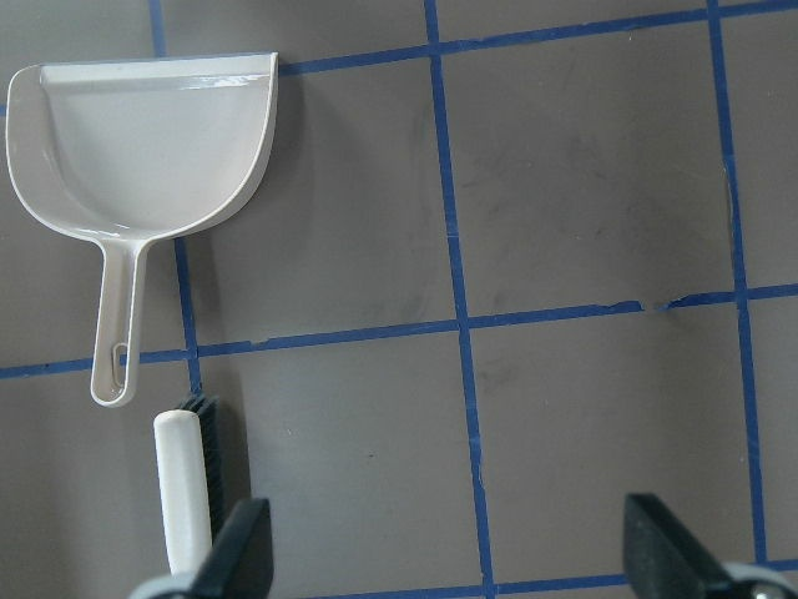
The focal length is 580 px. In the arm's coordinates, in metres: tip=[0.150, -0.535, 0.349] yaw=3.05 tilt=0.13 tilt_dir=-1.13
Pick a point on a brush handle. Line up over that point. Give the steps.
Brush handle: at (178, 437)
Going straight down, the gripper lands at: (443, 372)
Error right in the picture: about -0.216 m
Error up in the picture: about -0.045 m
Picture right, in the arm's axes = (cos(yaw), sin(yaw)) = (cos(3.05), sin(3.05)) = (-0.996, 0.091)
Picture up, in the arm's axes = (-sin(yaw), cos(yaw)) = (-0.091, -0.996)
Move = error right * picture right + error up * picture up = -0.216 * (-0.996, 0.091) + (-0.045) * (-0.091, -0.996) = (0.219, 0.025) m
Target = tip + move = (0.150, -0.535) + (0.219, 0.025) = (0.369, -0.510) m
Distance to move = sqrt(0.219^2 + 0.025^2) = 0.220 m
Lined up before the move (within 0.02 m)? 0.220 >= 0.02, so no
